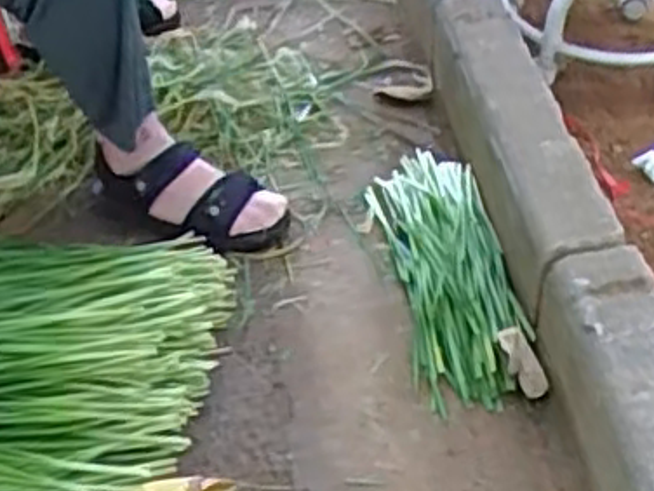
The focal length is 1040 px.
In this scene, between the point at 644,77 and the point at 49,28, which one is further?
the point at 644,77

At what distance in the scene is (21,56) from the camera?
4.813ft

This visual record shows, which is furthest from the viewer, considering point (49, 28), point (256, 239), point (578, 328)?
point (256, 239)

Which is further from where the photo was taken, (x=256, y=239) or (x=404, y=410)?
(x=256, y=239)

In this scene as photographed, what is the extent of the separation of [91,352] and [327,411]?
22.8 centimetres

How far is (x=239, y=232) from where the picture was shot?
3.829ft

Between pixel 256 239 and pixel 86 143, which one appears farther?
pixel 86 143

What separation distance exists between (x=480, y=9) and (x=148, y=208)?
0.482 metres

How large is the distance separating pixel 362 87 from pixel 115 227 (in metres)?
0.407

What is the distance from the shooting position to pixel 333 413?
0.998m

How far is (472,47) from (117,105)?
1.360 ft

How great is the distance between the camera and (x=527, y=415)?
987 mm

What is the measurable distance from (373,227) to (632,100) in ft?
1.351

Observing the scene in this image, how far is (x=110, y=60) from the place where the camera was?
1.111m

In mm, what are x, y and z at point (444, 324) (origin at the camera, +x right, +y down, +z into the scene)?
(119, 80, 1055)

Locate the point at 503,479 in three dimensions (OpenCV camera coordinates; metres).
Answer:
(0.158, 0.209, 0.923)

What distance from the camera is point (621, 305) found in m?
0.908

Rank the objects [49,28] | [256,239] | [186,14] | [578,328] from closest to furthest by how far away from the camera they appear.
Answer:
[578,328]
[49,28]
[256,239]
[186,14]

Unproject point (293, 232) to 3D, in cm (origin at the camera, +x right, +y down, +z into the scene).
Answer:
(-3.8, -1.5, 118.2)

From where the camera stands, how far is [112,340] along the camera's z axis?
958 millimetres

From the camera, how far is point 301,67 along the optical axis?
144.3 centimetres

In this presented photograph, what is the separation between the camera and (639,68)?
1.348 m

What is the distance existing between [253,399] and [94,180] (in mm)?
383
